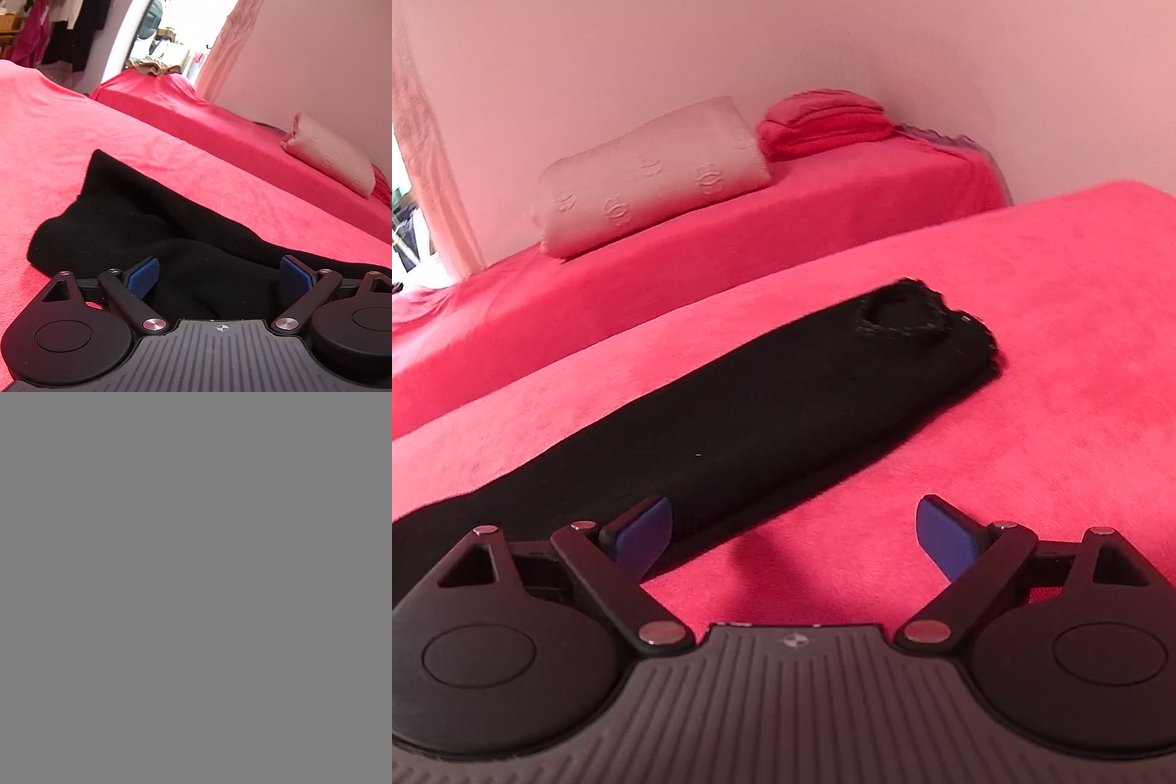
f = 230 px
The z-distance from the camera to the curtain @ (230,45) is 49 in.
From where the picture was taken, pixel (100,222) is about 7 in away.
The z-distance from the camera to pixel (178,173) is 13 in.
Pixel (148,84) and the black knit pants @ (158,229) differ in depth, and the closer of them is the black knit pants @ (158,229).
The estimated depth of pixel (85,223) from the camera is 6 in.
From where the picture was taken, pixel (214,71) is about 54 in away.
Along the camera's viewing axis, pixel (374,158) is 48 in out.
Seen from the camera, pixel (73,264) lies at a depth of 5 in.
